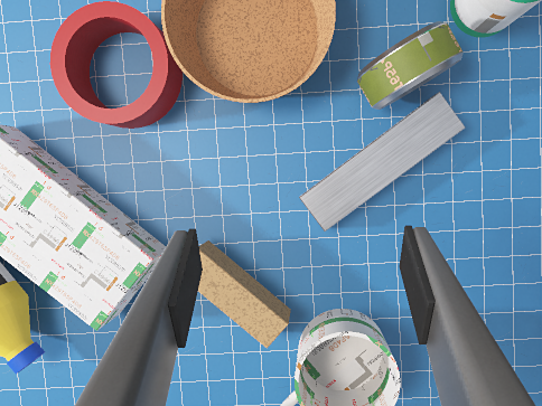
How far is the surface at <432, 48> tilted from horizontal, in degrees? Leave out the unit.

17

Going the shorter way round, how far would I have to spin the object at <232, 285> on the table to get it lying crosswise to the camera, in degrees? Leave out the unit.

40

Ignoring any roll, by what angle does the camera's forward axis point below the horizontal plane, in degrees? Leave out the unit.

84

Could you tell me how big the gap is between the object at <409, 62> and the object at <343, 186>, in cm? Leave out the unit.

1.3

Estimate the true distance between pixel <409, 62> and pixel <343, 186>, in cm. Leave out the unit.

12.1

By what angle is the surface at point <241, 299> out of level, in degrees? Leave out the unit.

0

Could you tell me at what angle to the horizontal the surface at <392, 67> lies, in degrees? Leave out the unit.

29

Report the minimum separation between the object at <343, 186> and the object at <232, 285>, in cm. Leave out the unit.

8.1

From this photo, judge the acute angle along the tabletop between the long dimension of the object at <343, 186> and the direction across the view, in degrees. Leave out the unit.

37

